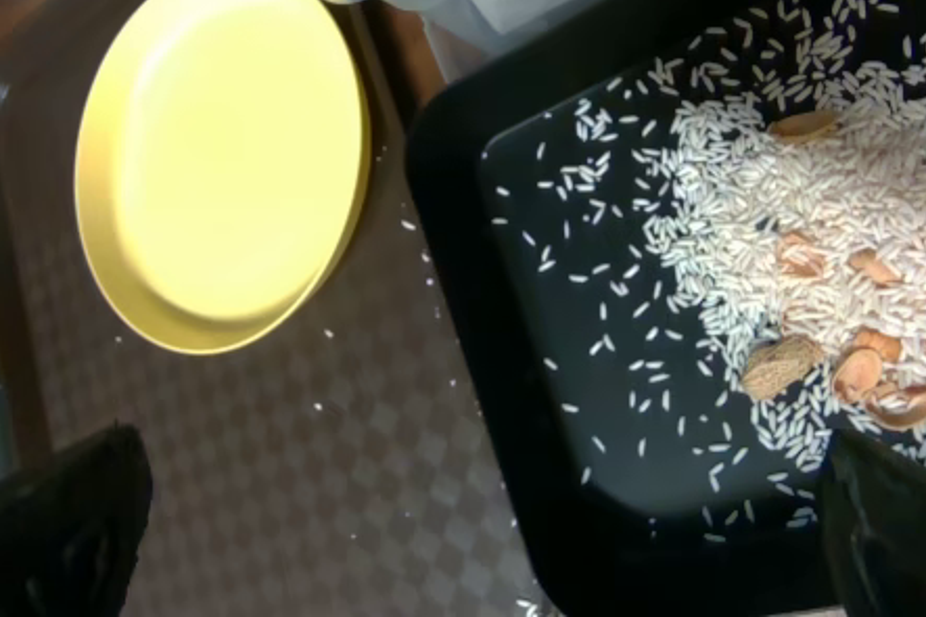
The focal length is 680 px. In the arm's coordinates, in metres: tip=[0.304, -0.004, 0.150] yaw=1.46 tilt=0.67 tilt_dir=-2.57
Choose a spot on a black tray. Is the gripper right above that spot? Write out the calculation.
Black tray: pixel (628, 561)
Spot straight below the gripper: (679, 372)
Offset right in the image ≈ -0.018 m
Offset up in the image ≈ -0.067 m
Image right, in the arm's axes = (cos(yaw), sin(yaw)) = (cos(1.46), sin(1.46)) = (0.111, 0.994)
Image up, in the arm's axes = (-sin(yaw), cos(yaw)) = (-0.994, 0.111)
Move = offset right × image right + offset up × image up = -0.018 × (0.111, 0.994) + (-0.067) × (-0.994, 0.111) = (0.065, -0.025) m
Goal = tip + move = (0.304, -0.004) + (0.065, -0.025) = (0.369, -0.029) m
Distance to move = √(0.065² + (-0.025)²) = 0.070 m
Lined up (within 0.02 m)? 0.070 ≥ 0.02, so no
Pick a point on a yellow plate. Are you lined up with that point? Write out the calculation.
Yellow plate: pixel (222, 145)
Spot straight below the gripper: (679, 372)
Offset right in the image ≈ -0.214 m
Offset up in the image ≈ 0.097 m
Image right, in the arm's axes = (cos(yaw), sin(yaw)) = (cos(1.46), sin(1.46)) = (0.111, 0.994)
Image up, in the arm's axes = (-sin(yaw), cos(yaw)) = (-0.994, 0.111)
Move = offset right × image right + offset up × image up = -0.214 × (0.111, 0.994) + 0.097 × (-0.994, 0.111) = (-0.120, -0.202) m
Goal = tip + move = (0.304, -0.004) + (-0.120, -0.202) = (0.184, -0.206) m
Distance to move = √((-0.120)² + (-0.202)²) = 0.235 m
Lined up (within 0.02 m)? 0.235 ≥ 0.02, so no
